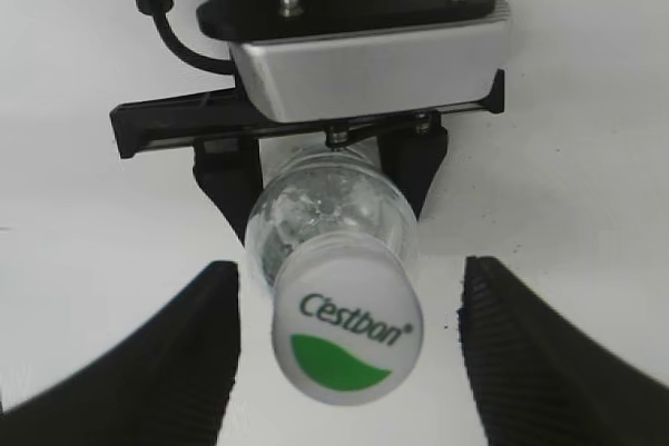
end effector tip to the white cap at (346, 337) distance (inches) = 0.6
